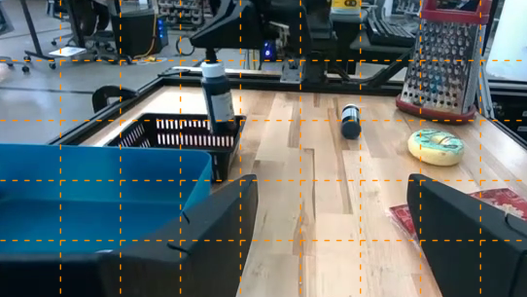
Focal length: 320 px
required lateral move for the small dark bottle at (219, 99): left
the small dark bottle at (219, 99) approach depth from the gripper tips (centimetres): 29
